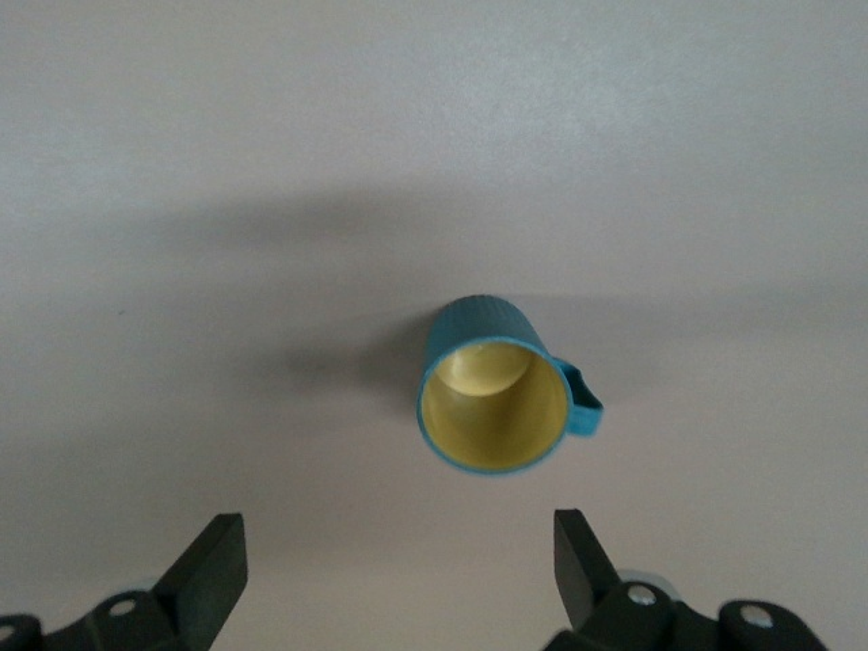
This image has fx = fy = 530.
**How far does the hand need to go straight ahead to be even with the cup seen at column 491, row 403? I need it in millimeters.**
203 millimeters

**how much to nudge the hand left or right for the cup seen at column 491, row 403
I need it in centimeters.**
Right by 5.1 centimeters

